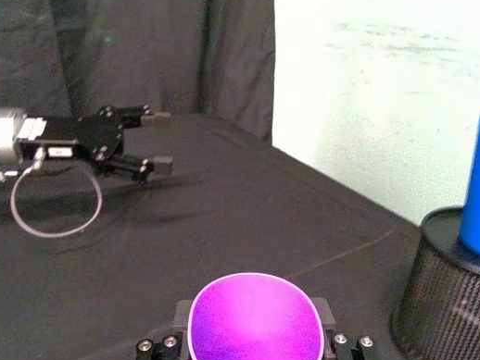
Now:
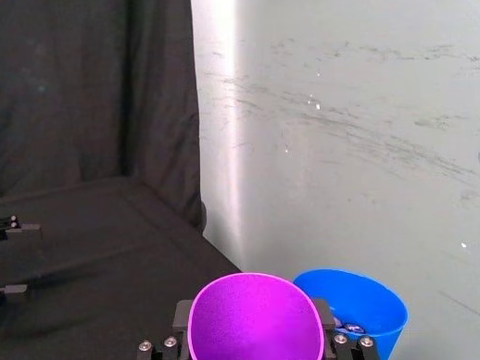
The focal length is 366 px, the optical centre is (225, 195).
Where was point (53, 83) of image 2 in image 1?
[141, 15]
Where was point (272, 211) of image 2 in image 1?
[344, 153]
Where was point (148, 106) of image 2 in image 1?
[226, 44]
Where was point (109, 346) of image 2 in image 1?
[233, 231]
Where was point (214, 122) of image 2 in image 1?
[282, 68]
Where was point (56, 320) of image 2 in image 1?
[177, 212]
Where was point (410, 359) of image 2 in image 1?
out of view
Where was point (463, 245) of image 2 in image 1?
out of view
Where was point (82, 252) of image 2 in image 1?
[181, 166]
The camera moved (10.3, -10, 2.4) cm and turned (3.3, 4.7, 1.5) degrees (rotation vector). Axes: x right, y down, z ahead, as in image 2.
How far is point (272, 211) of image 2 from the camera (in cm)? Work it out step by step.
In image 1: (344, 153)
Lens distortion: small
Corrected for the turn = (344, 153) rotated by (-3.3, -4.7, -1.5) degrees = (310, 172)
Parallax in y = 172 - 211 = -39 px
Pixels from centre = 172 - 195 = -23 px
Depth = (focal length · move down - pixels from centre · move ahead) / parallax = (366 · (-10) - (-23) · 2.4) / (-39) = (-3660 - (-55.2)) / (-39) = -3604.8 / (-39) = 92.4 cm
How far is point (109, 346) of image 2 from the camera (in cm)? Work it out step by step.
In image 1: (233, 231)
Lens distortion: small
Corrected for the turn = (233, 231) rotated by (-3.3, -4.7, -1.5) degrees = (204, 253)
Parallax in x = 204 - 109 = 95 px
Pixels from centre = 204 - 225 = -21 px
Depth = (focal length · move right - pixels from centre · move ahead) / parallax = (366 · 10.3 - (-21) · 2.4) / 95 = (3769.8 - (-50.4)) / 95 = 3820.2 / 95 = 40.2 cm
